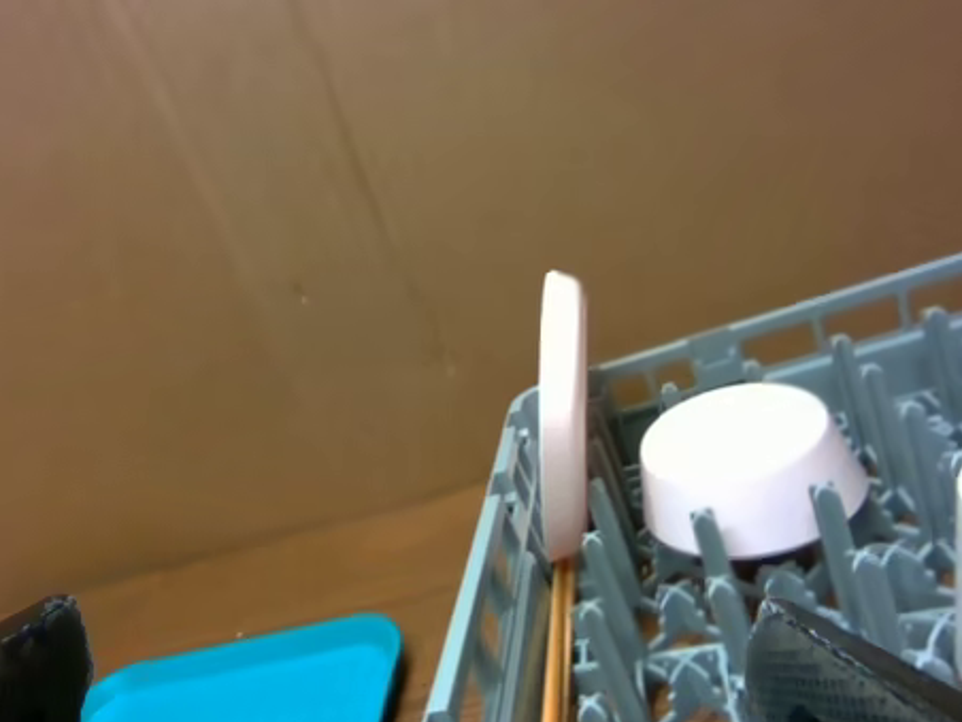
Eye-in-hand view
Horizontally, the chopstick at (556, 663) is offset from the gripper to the right.
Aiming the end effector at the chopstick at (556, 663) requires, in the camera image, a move down.
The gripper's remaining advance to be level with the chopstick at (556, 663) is 19.2 cm.
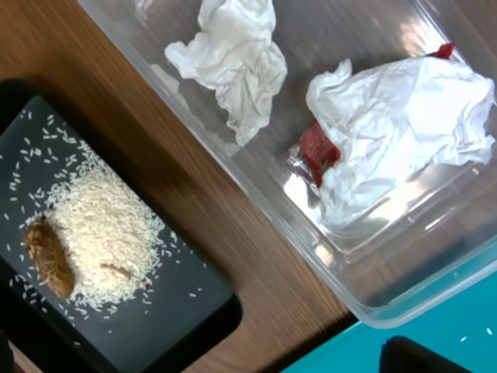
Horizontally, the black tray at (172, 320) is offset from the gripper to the left.
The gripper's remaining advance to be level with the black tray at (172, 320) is 21.2 cm.
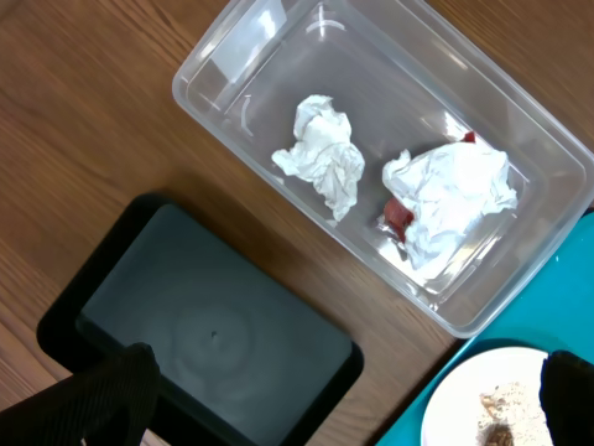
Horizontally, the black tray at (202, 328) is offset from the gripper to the left.
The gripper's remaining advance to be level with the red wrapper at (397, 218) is 27.3 cm.
